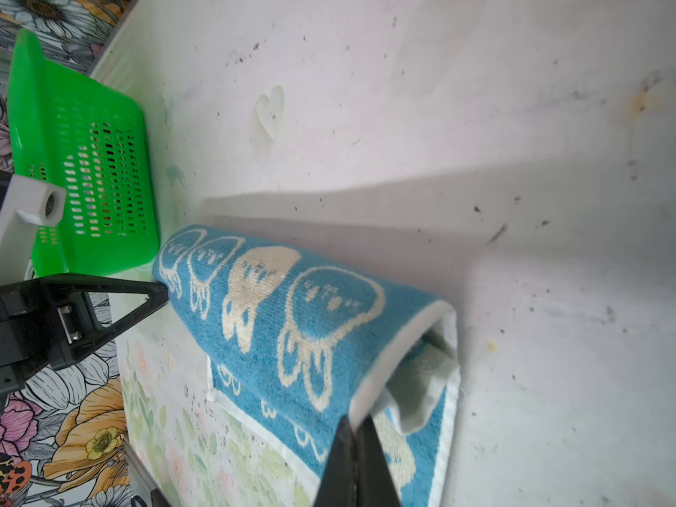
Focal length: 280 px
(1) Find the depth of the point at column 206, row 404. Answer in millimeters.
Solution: Around 355 mm.
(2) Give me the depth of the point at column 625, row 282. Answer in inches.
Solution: Somewhere near 3.8 in.
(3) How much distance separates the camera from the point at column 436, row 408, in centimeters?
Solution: Depth: 14.3 cm.
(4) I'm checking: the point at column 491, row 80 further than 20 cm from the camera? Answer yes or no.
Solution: no
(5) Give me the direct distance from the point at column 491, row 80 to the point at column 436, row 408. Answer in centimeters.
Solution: Best guess: 14.8 cm.
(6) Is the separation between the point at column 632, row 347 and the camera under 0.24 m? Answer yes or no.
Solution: yes
